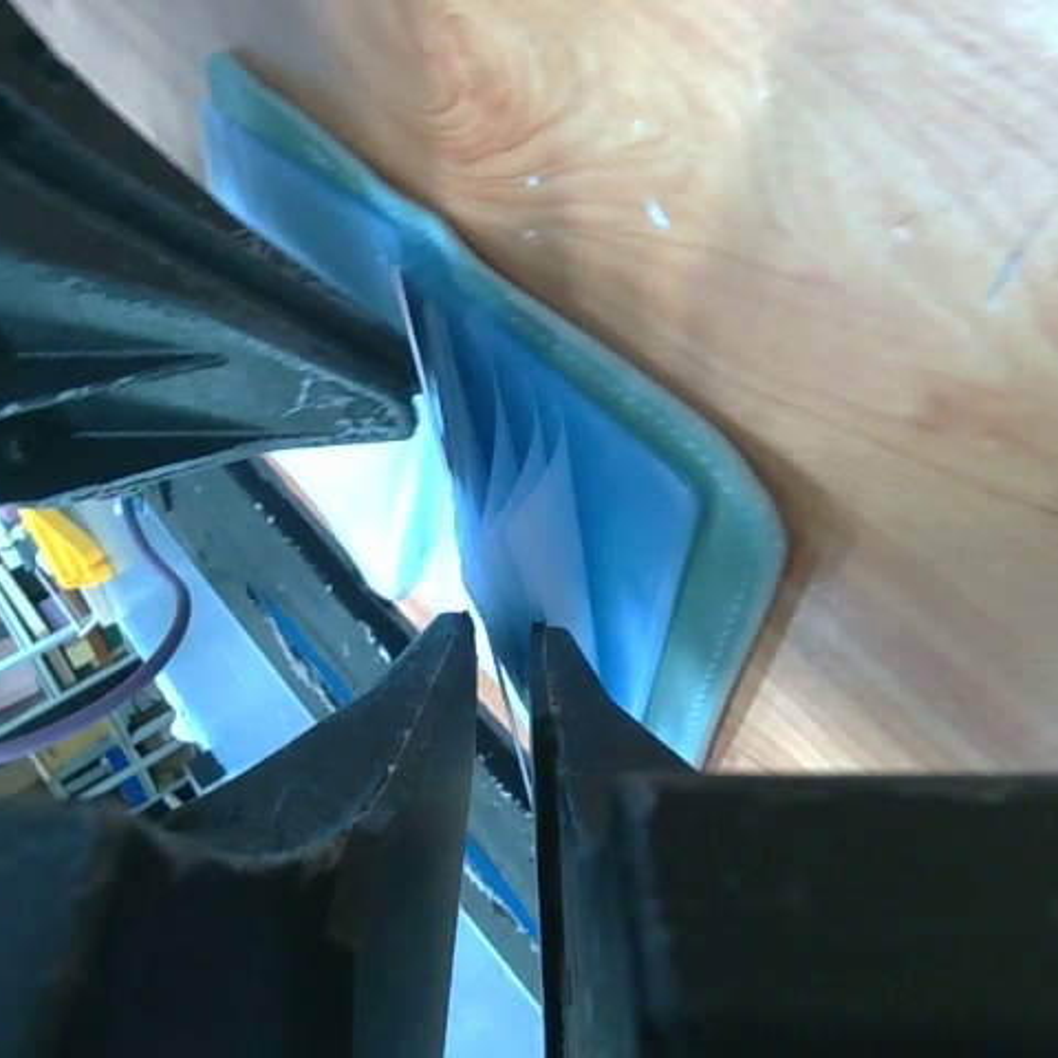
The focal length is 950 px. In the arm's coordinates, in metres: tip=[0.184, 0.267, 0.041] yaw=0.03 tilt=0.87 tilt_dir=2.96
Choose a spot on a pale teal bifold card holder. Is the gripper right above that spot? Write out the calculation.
Pale teal bifold card holder: at (620, 538)
Spot straight below the gripper: (593, 579)
Error right in the image ≈ 0.005 m
Error up in the image ≈ 0.012 m
Image right, in the arm's axes = (cos(yaw), sin(yaw)) = (cos(0.03), sin(0.03)) = (1.000, 0.030)
Image up, in the arm's axes = (-sin(yaw), cos(yaw)) = (-0.030, 1.000)
Move = error right × image right + error up × image up = 0.005 × (1.000, 0.030) + 0.012 × (-0.030, 1.000) = (0.005, 0.012) m
Goal = tip + move = (0.184, 0.267) + (0.005, 0.012) = (0.189, 0.279) m
Length of the move = √(0.005² + 0.012²) = 0.013 m
Lined up (within 0.02 m)? 0.013 < 0.02, so yes
